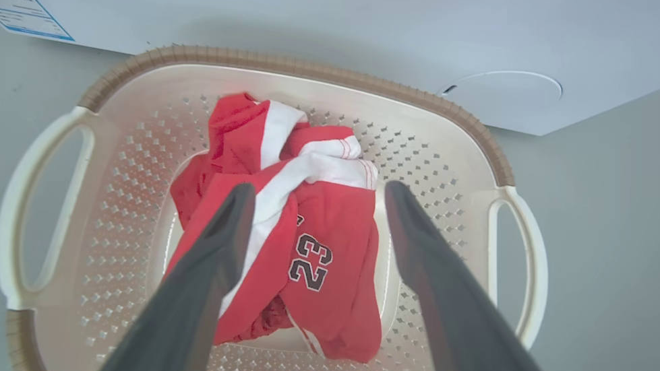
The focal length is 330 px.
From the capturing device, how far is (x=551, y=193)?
1.419 feet

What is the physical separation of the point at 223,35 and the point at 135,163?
13.3cm

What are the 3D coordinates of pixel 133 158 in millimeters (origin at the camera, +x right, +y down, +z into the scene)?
(-158, -21, 263)

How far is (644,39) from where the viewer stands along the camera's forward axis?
22.2cm

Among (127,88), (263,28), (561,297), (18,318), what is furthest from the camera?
(561,297)

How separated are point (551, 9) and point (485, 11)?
0.041m

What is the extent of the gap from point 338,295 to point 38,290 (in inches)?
7.77

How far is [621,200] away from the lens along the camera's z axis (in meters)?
0.448

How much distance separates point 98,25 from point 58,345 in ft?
0.890

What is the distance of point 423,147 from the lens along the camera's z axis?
28.9 cm

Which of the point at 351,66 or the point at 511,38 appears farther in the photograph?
the point at 351,66

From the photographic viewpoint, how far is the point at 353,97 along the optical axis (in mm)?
255

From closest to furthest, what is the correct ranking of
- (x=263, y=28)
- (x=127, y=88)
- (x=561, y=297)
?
(x=127, y=88)
(x=263, y=28)
(x=561, y=297)

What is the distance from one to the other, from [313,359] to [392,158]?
202mm

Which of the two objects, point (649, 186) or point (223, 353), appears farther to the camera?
point (649, 186)

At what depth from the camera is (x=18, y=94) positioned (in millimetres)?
336

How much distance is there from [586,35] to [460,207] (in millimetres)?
155

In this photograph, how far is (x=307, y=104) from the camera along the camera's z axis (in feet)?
0.886

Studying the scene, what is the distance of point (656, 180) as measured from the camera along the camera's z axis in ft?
1.530

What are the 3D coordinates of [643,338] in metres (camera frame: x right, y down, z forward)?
(0.397, 0.194, 0.413)

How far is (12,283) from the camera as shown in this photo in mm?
165

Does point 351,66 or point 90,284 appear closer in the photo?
point 90,284

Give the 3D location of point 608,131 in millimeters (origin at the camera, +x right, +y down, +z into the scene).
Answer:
(400, -77, 469)
